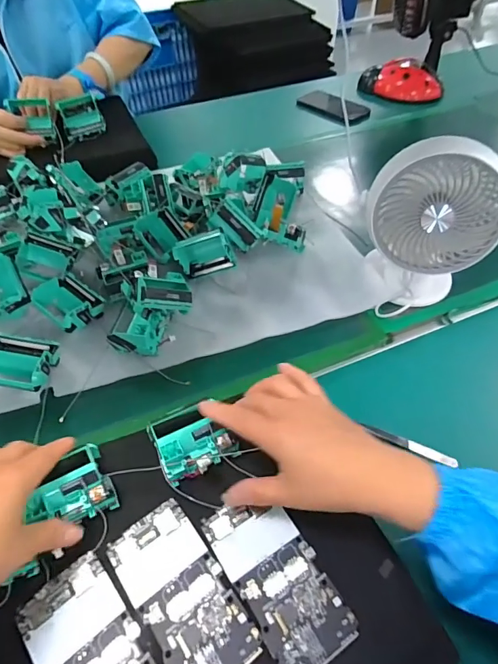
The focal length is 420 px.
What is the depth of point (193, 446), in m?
0.370
